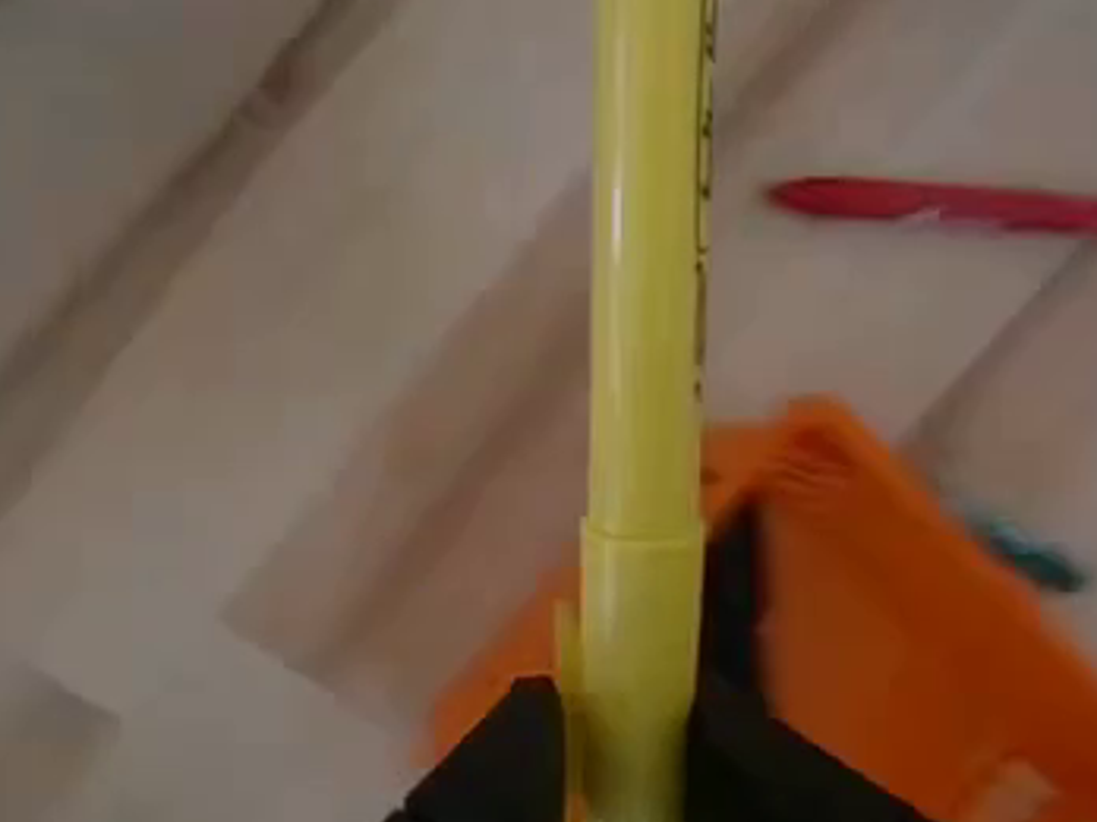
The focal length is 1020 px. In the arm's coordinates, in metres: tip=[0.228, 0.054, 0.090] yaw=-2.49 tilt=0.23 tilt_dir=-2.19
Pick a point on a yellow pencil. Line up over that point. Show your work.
Yellow pencil: pixel (650, 363)
Spot straight below the gripper: (481, 518)
Offset right in the image ≈ -0.003 m
Offset up in the image ≈ 0.042 m
Image right, in the arm's axes = (cos(yaw), sin(yaw)) = (cos(-2.49), sin(-2.49)) = (-0.795, -0.606)
Image up, in the arm's axes = (-sin(yaw), cos(yaw)) = (0.606, -0.795)
Move = offset right · image right + offset up · image up = -0.003 · (-0.795, -0.606) + 0.042 · (0.606, -0.795) = (0.028, -0.032) m
Target = tip + move = (0.228, 0.054) + (0.028, -0.032) = (0.256, 0.022) m
Length of the move = √(0.028² + (-0.032)²) = 0.043 m
Lined up already (within 0.02 m)? 0.043 ≥ 0.02, so no
